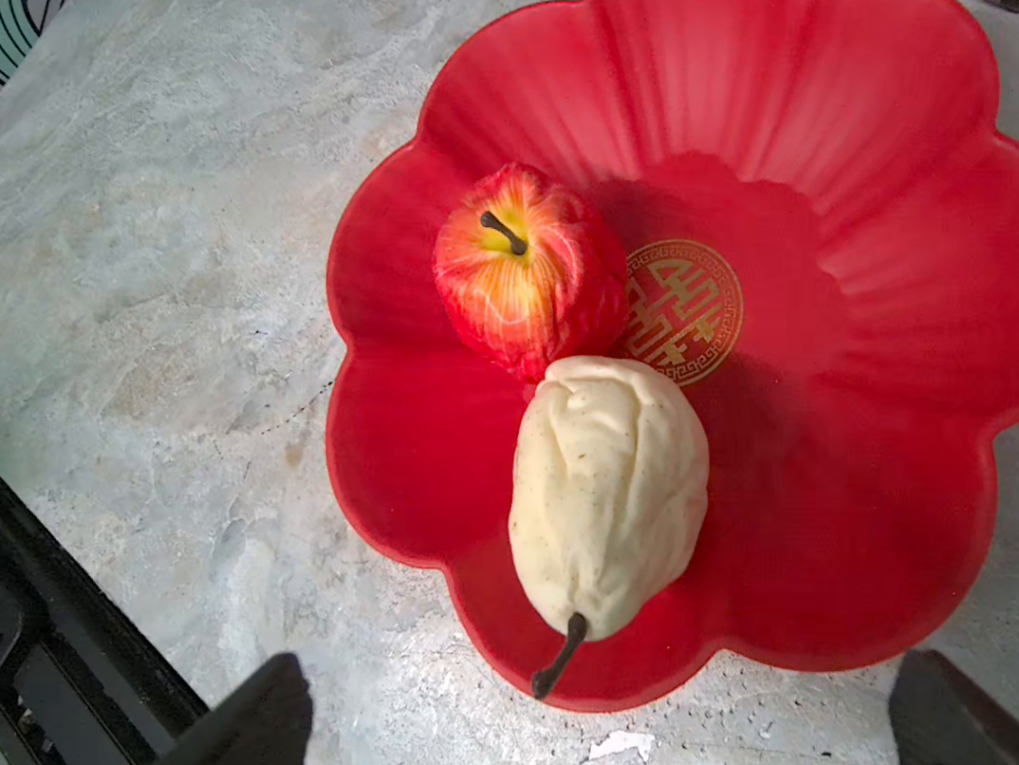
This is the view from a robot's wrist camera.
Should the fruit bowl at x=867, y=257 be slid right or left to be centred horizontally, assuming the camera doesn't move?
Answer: left
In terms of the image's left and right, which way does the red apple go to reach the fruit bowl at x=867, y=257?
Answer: right
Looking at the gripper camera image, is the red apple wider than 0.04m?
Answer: yes
